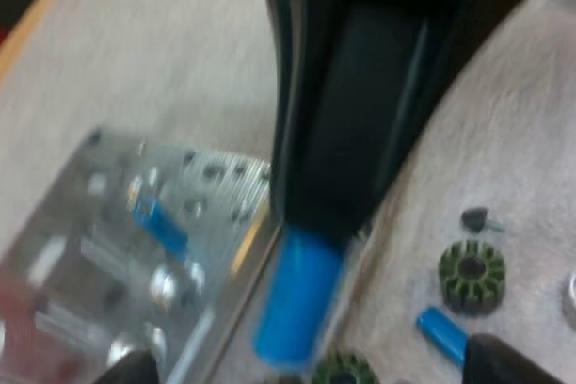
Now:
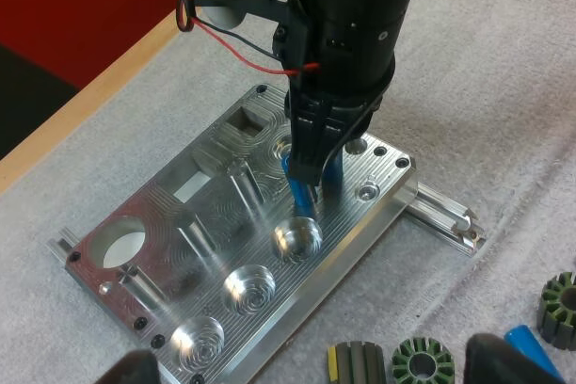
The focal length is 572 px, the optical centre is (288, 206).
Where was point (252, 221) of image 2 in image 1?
[122, 283]
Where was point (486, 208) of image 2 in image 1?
hidden
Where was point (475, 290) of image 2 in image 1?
[376, 283]
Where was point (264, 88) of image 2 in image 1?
[98, 133]
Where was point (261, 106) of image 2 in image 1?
[100, 152]
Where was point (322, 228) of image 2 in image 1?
[203, 266]
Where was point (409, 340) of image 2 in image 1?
[324, 359]
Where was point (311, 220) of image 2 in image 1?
[187, 263]
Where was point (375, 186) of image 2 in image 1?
[246, 207]
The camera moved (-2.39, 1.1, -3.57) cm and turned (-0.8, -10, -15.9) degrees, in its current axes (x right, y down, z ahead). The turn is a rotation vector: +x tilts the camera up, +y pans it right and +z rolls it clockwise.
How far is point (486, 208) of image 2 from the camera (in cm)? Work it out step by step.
Match in image 1: hidden, so can't triangulate
Depth ≈ 45.4 cm
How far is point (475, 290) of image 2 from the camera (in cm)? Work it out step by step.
Match in image 1: (376, 283)
Lens distortion: small
With the camera's turn undone = (376, 283) rotated by (0.8, 10, 15.9) degrees = (456, 314)
Parallax in y = 314 - 290 = 24 px
Pixels from centre = 314 - 206 = 108 px
Depth = (focal length · move down - pixels from centre · move ahead) / parallax = (572 · 1.1 - 108 · (-3.57)) / 24 = (629.2 - (-385.56)) / 24 = 1014.76 / 24 = 42.3 cm
